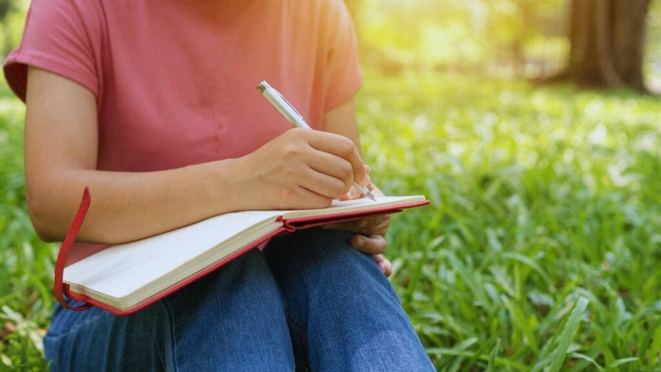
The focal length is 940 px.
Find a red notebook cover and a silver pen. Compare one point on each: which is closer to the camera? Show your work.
Red notebook cover: pixel (198, 274), depth ≈ 66.3 cm
Silver pen: pixel (295, 119), depth ≈ 77.4 cm
Depths: 66.3 < 77.4
Answer: red notebook cover
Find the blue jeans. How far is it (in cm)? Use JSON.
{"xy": [255, 319], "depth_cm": 72.8}
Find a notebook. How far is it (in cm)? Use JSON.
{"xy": [192, 250], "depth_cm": 66.7}
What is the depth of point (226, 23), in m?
0.891
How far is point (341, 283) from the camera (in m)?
0.775
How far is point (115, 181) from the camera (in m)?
0.744
